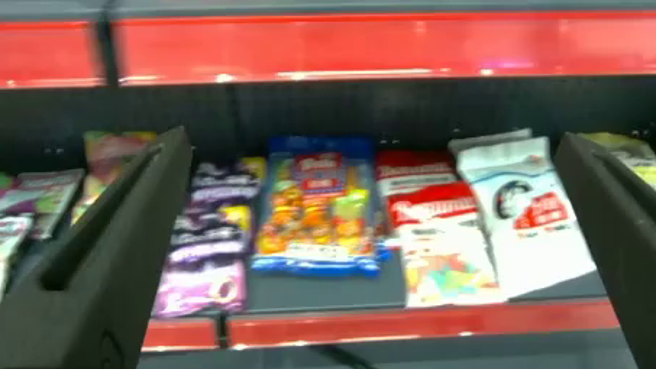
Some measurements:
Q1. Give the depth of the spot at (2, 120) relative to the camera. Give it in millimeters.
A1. 728 millimeters

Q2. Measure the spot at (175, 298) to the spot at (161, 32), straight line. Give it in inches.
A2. 15.5 inches

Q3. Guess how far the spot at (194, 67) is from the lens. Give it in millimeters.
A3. 300 millimeters

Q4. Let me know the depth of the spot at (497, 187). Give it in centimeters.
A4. 66.1 centimeters

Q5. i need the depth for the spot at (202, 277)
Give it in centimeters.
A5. 61.2 centimeters

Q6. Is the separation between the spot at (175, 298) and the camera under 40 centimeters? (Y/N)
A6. N

